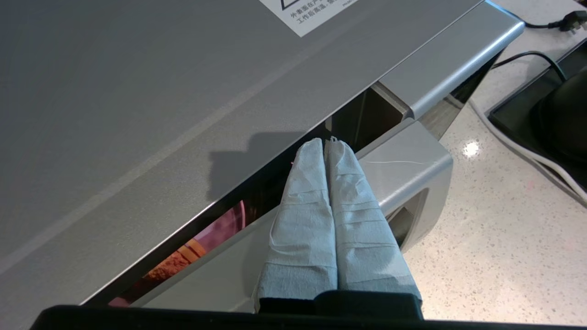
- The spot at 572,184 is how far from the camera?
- 37.4 centimetres.
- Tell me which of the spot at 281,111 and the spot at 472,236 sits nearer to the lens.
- The spot at 281,111.
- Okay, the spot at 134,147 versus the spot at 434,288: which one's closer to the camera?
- The spot at 134,147.
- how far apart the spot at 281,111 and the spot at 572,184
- 43.0 centimetres.
